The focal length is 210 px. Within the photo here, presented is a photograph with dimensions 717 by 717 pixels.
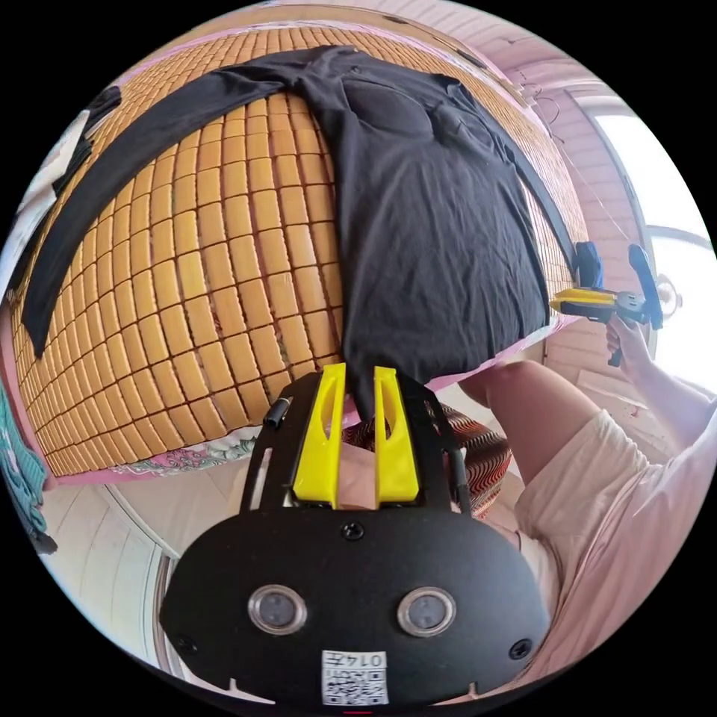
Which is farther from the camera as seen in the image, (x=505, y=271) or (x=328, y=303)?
(x=505, y=271)

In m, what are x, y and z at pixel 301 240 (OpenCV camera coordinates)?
(-0.054, -0.109, 0.161)

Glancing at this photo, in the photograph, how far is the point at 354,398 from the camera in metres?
0.20

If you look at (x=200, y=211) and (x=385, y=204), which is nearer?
(x=200, y=211)

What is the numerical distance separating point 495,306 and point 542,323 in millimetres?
213

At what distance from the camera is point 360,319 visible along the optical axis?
0.19 m

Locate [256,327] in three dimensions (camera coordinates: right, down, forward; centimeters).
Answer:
(-9.0, -3.2, 16.3)

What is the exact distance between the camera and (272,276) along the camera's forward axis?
15.9cm

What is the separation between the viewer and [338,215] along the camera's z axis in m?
0.16

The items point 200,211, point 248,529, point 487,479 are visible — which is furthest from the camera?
point 487,479

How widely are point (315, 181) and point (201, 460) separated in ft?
1.01

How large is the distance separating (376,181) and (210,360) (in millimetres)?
233

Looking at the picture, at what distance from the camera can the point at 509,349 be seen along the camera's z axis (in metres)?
0.33

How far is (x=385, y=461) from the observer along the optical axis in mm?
70

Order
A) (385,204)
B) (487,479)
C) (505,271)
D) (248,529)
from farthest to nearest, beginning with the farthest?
(487,479) > (505,271) > (385,204) > (248,529)

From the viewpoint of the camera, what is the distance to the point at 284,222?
0.15 metres

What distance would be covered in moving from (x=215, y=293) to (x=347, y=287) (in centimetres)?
11.6

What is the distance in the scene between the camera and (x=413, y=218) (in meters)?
0.19

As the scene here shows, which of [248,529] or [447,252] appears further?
[447,252]

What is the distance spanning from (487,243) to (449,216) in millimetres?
80

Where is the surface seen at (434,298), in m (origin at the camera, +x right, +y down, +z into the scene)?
(0.080, -0.075, 0.222)

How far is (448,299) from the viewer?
23.0 centimetres
